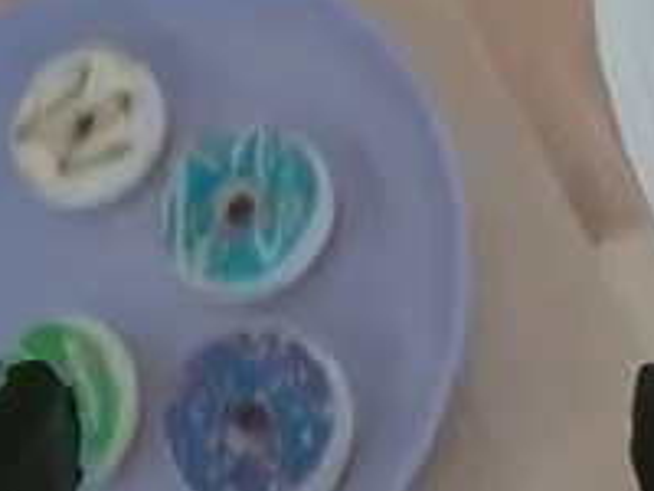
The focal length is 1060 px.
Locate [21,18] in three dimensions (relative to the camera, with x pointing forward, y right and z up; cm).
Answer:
(32.2, -9.4, 7.0)

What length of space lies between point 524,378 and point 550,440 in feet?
0.05

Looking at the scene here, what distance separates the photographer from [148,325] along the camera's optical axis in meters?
0.29

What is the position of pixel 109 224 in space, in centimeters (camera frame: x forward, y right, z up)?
(30.5, -6.3, 0.6)

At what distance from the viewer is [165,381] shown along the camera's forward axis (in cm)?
28.6

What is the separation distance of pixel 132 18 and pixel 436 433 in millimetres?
151

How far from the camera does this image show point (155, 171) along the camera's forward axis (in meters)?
0.30

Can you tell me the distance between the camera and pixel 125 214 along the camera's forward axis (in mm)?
304

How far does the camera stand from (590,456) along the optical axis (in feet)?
0.84

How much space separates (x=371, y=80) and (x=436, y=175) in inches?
1.43

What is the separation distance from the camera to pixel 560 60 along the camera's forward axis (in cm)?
28.5

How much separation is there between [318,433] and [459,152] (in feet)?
0.28

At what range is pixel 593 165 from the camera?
0.27 m

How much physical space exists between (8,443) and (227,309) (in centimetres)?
20.0

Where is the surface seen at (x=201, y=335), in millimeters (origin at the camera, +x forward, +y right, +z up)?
(286, -34, -24)

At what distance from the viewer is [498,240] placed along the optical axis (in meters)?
0.28

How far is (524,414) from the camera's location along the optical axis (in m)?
0.26

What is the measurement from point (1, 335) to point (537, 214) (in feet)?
0.51
